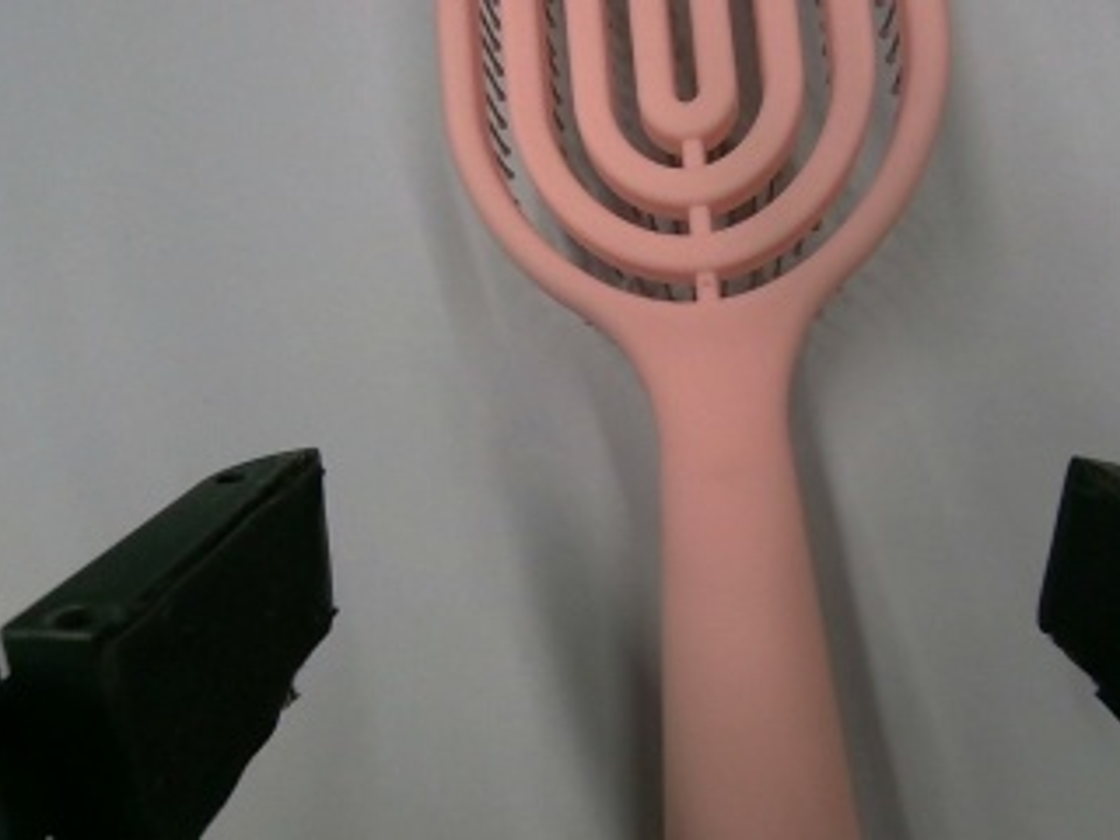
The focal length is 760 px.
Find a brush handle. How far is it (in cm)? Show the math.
Location: (754, 743)
Edges: (662, 597), (813, 593)
Size in the image = sqrt((813 - 662)^2 + (597 - 593)^2) = 151 px
Physical size: about 2.0 cm
Distance from the camera = focal length * physical size / size in the image = 760 * 2.0 / 151 = 10.1 cm
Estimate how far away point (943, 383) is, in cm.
13.7
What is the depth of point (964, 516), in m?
0.134
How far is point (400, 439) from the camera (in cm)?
14.3
